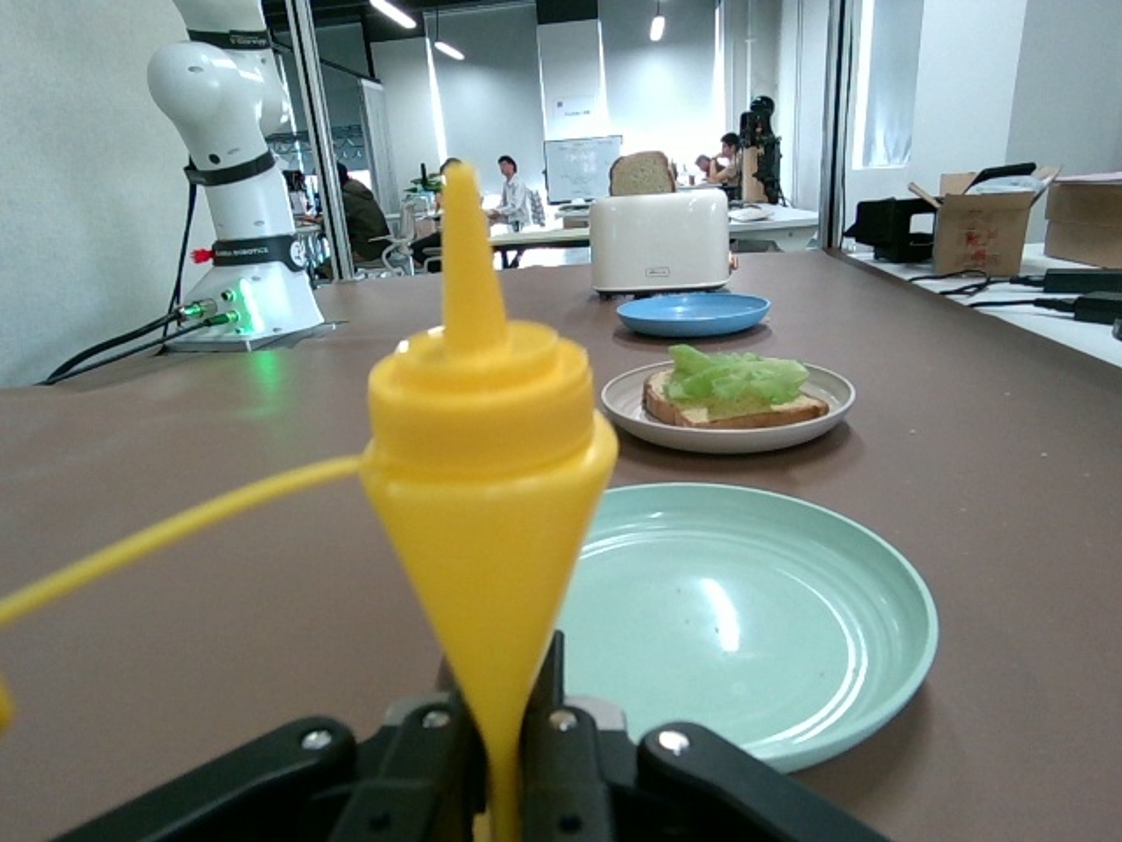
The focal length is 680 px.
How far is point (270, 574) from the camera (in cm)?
37.1
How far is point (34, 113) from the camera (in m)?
0.89
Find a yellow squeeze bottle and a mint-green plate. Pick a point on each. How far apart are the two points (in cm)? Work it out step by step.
Yellow squeeze bottle: at (488, 460), depth: about 9.3 cm
Mint-green plate: at (742, 613), depth: about 30.2 cm
Difference across the image: about 12.0 cm
Depth difference = 30.2 - 9.3 = 20.9 cm
Distance = sqrt(difference across the image^2 + depth difference^2) = sqrt(12.0^2 + 20.9^2) = 24.1 cm
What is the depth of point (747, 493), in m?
0.37
